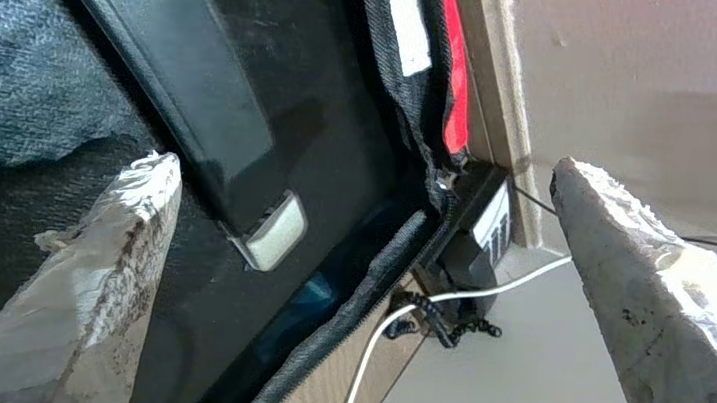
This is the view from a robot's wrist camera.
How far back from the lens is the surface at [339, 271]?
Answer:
~242 millimetres
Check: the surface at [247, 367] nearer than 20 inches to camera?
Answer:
yes
